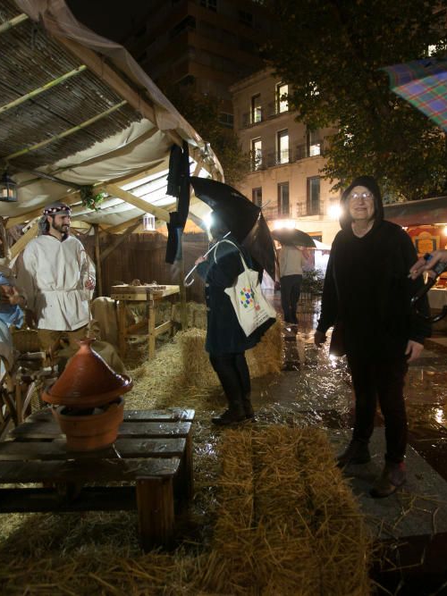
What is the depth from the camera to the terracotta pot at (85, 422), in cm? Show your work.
Edge pixels: (54, 414), (124, 405)
Actual size across the line of sight ~ 36.9 cm
Size in pixels = sqrt((124 - 54)**2 + (414 - 405)**2) = 71 px
Focal length ~ 390 px
Depth = focal length * actual size / size in pixels = 390 * 36.9 / 71 = 202.7 cm
